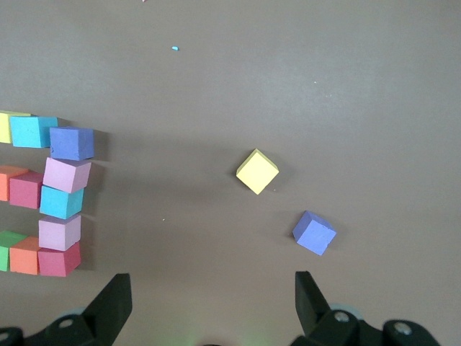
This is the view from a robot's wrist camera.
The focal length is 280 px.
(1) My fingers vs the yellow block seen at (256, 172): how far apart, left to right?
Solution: right 6.2 cm
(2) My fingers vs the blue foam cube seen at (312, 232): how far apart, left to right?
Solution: right 17.8 cm
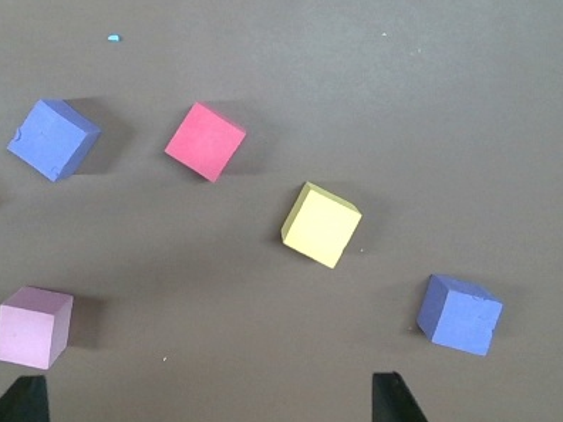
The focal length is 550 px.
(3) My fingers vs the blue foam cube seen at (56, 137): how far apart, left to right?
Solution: left 17.7 cm
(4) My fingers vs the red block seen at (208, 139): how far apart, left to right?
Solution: left 2.4 cm
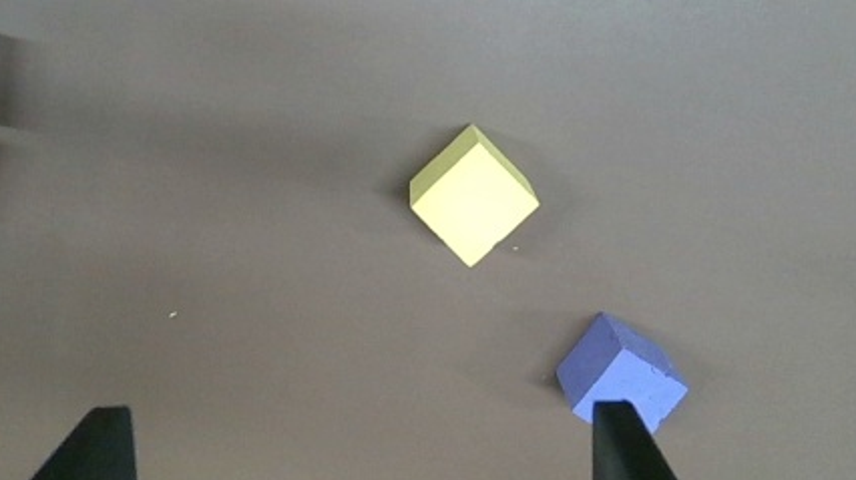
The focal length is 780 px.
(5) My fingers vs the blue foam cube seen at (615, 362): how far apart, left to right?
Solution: right 15.0 cm
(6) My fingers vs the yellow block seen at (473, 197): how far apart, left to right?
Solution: right 5.1 cm
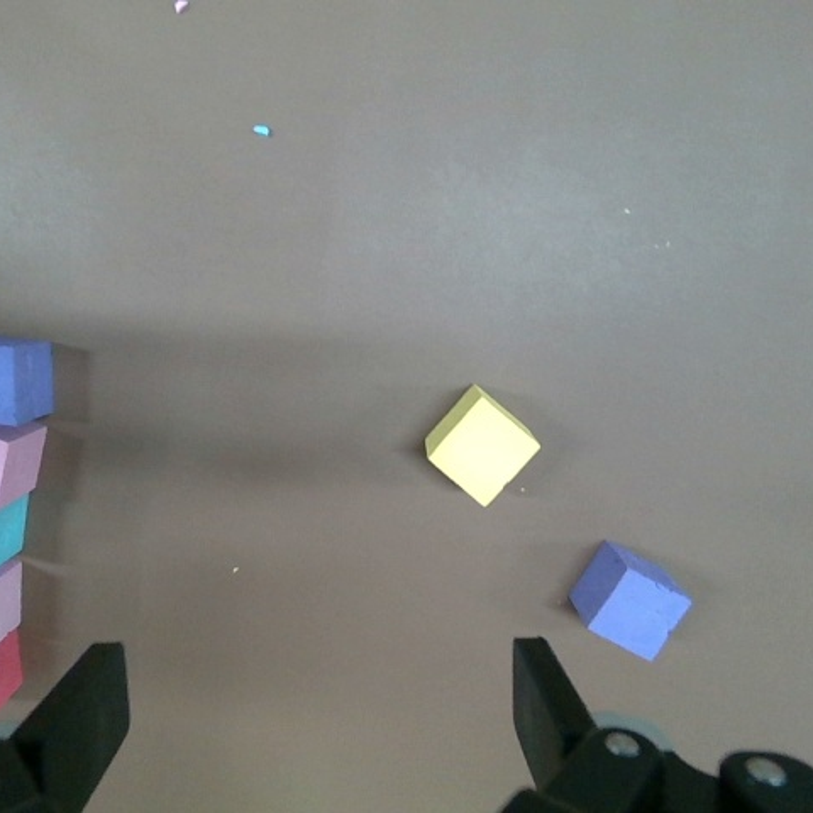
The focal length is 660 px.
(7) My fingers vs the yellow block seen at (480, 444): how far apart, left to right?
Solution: right 9.9 cm
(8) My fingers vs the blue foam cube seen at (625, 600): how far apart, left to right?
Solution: right 21.5 cm
